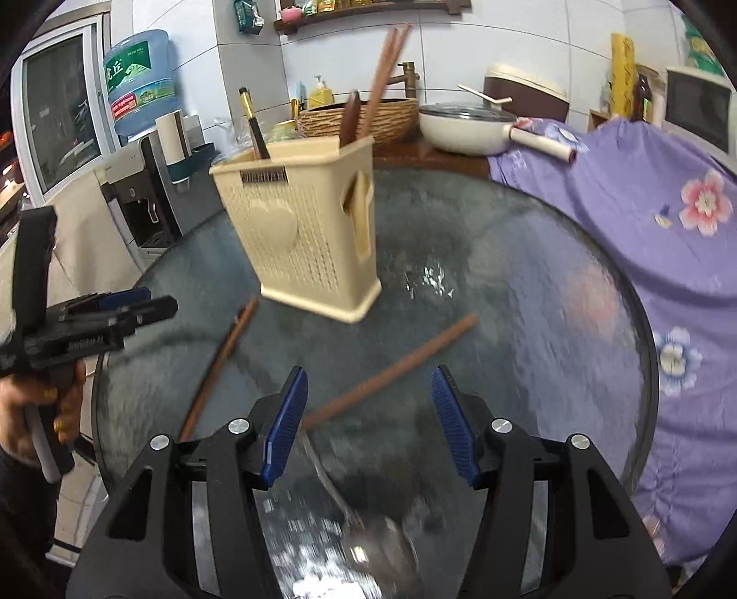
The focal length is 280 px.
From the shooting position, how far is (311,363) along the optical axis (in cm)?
23.9

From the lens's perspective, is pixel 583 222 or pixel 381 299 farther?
pixel 583 222

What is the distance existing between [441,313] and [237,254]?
0.310 metres

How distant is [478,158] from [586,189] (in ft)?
0.977

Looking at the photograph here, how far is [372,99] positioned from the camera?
0.582ft

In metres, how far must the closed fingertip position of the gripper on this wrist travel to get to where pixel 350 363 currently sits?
0.109

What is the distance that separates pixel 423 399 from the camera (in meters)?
0.203

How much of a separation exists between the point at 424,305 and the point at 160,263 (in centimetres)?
47.1

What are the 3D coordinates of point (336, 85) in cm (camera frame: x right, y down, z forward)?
(-12.8, -87.0, 92.1)

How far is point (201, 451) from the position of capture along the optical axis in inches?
2.43

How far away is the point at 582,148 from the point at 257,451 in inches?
31.31

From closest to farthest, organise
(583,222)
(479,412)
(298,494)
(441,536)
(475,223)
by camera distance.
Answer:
(479,412)
(441,536)
(298,494)
(475,223)
(583,222)

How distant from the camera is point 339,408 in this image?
20.5 cm

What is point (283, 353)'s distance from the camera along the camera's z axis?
0.250m

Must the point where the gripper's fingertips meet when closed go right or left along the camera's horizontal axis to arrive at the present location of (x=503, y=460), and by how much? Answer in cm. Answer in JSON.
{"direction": "right", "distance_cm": 3.3}

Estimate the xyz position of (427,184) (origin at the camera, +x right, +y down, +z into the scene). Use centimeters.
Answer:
(11.7, -22.3, 52.5)

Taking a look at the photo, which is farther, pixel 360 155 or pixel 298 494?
pixel 360 155

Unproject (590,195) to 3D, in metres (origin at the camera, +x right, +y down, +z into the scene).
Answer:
(0.489, -0.224, 0.451)

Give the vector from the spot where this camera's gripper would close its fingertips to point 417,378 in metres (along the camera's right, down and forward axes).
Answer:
(0.038, 0.028, 0.088)

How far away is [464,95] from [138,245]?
142.2 centimetres

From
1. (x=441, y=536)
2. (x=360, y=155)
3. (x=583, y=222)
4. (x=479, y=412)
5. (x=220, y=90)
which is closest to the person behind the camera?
(x=479, y=412)

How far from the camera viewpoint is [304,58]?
84.8cm

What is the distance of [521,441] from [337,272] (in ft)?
0.636

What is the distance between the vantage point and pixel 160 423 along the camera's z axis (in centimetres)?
19.4

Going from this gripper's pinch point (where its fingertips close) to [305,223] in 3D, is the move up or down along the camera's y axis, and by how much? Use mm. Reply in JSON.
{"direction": "up", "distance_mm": 93}

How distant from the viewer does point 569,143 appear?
472mm

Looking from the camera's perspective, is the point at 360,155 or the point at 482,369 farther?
the point at 482,369
